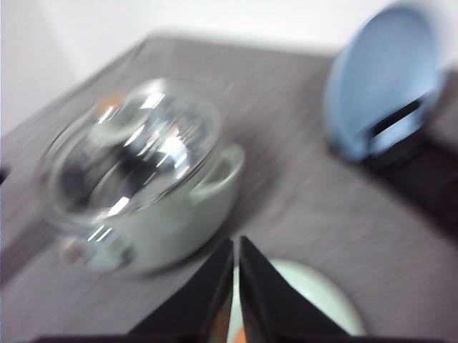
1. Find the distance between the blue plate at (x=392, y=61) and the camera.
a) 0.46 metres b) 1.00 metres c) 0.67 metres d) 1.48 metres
a
